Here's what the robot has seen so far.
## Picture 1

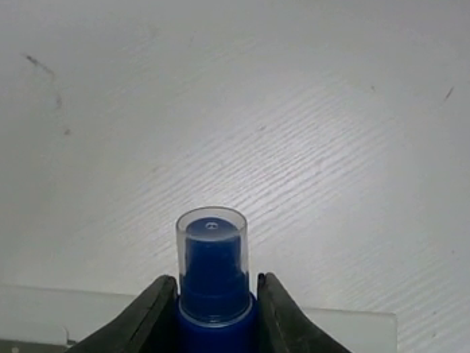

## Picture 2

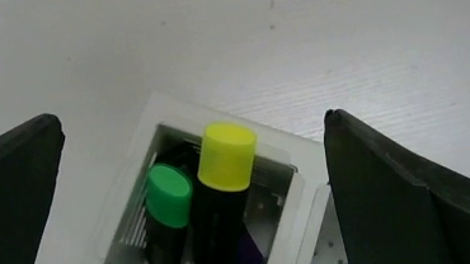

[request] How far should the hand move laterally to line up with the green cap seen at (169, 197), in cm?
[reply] left 1.4 centimeters
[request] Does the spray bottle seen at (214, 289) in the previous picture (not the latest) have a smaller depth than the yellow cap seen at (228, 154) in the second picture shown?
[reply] yes
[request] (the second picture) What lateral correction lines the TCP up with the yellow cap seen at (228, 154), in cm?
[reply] right 1.4 centimeters
